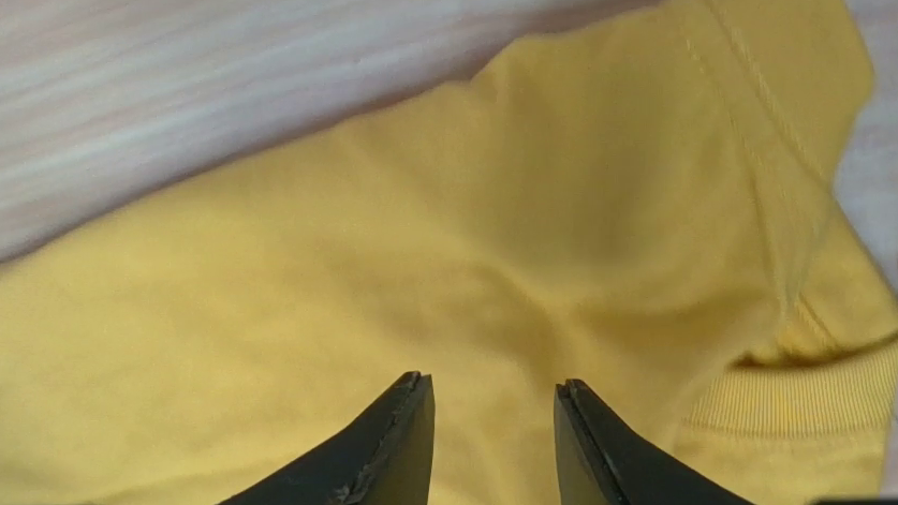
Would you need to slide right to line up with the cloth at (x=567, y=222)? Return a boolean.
true
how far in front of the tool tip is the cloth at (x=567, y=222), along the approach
1.7 in
